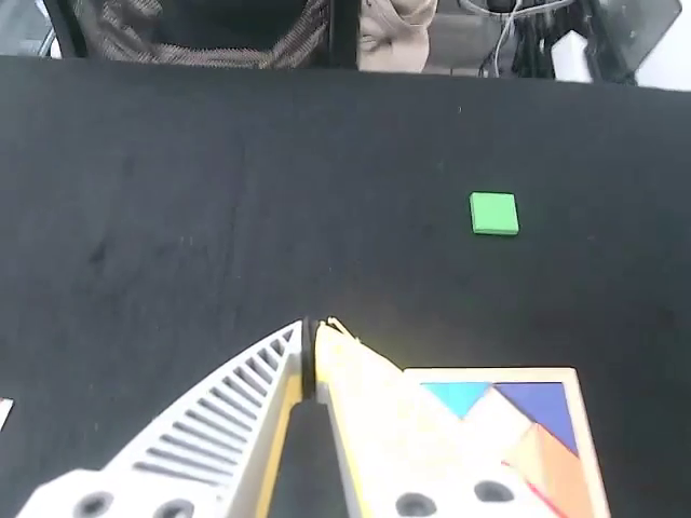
At what distance from the camera does the tray @ (578, 403) appear? Give it in centimetres.
34.9 centimeters
Check whether the width of the green square @ (495, 212) is under 7 centimeters. True or false?
True
Please estimate how far the green square @ (495, 212) lies from the tray @ (578, 403). Give it in centimetres.
15.9 centimeters
